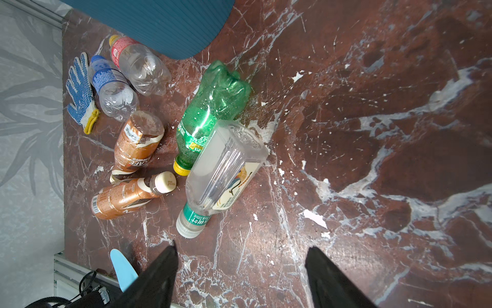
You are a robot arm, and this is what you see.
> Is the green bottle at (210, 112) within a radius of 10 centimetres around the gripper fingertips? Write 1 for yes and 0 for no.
0
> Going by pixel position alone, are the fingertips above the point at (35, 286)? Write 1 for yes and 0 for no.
1
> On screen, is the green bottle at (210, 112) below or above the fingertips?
above
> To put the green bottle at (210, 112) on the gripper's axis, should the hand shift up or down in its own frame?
up
